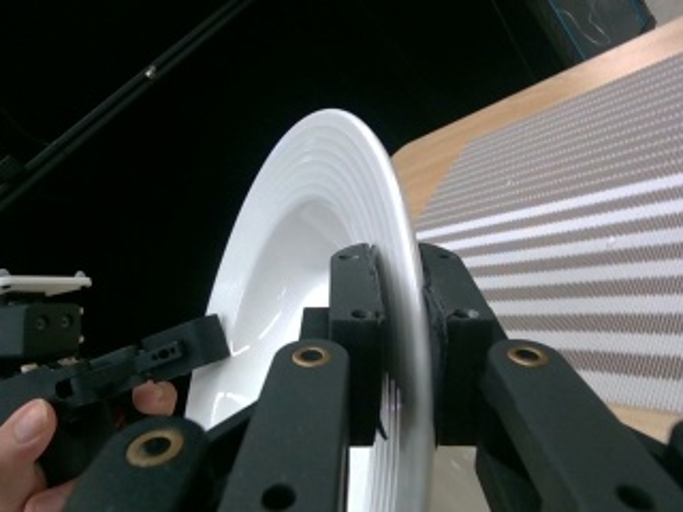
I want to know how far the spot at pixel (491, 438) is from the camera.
about 71 millimeters

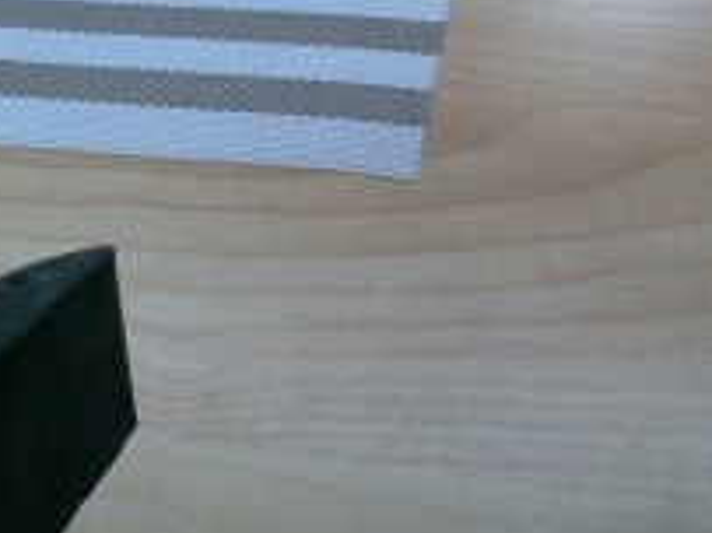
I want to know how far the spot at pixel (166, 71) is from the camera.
about 190 millimeters

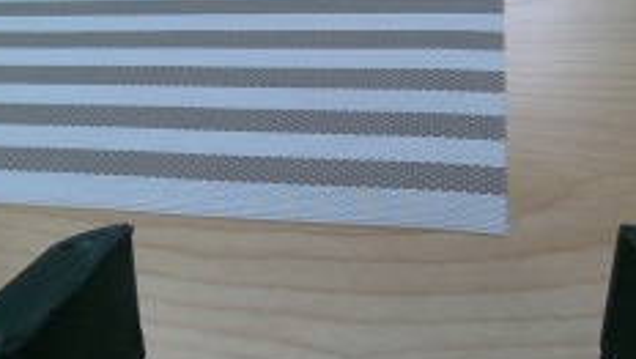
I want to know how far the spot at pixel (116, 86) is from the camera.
about 238 millimeters

